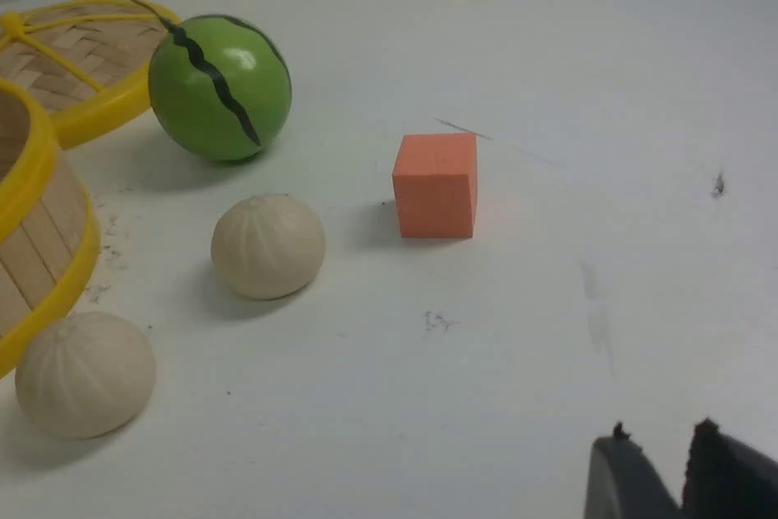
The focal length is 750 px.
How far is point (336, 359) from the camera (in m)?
0.31
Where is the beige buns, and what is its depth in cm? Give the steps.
Pixel: (83, 374)
Edge pixels: (58, 320), (113, 430)
Size in the image = √((113 - 58)² + (430 - 320)²) = 123 px
True size ≈ 4.7 cm
Distance = focal length × true size / size in the image = 750 × 4.7 / 123 = 28.7 cm
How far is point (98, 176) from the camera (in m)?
0.44
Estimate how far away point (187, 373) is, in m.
0.31
